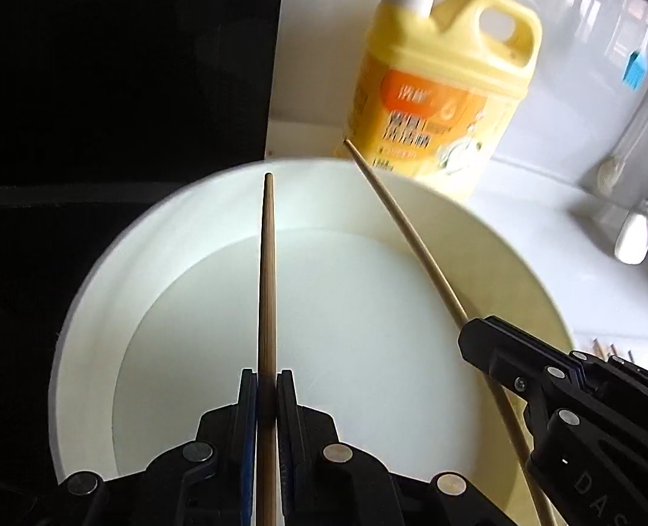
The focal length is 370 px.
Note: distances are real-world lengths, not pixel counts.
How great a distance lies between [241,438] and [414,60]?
24.0cm

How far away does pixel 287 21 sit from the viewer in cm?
26.6

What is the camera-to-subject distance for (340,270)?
25.4 centimetres

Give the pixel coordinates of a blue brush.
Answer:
(634, 68)

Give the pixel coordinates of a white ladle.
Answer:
(634, 236)

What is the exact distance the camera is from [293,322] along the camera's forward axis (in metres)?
0.223

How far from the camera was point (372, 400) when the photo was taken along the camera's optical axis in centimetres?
20.3

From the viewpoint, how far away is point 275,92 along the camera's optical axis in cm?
32.1

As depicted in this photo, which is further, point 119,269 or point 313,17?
point 313,17

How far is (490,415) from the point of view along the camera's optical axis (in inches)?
8.41

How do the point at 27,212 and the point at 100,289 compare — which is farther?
the point at 27,212

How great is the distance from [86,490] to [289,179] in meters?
0.210

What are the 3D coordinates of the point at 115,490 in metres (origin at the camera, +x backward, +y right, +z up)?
(-0.060, -0.044, -0.050)

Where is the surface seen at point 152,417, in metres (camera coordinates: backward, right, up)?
(-0.167, -0.089, -0.082)

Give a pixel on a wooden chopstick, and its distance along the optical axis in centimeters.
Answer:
(268, 277), 15.7 centimeters

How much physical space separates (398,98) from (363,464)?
239mm

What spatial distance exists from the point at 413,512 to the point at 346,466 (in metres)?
0.019

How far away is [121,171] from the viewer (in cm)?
27.1

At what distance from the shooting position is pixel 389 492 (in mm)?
64

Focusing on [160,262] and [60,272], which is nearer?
[160,262]
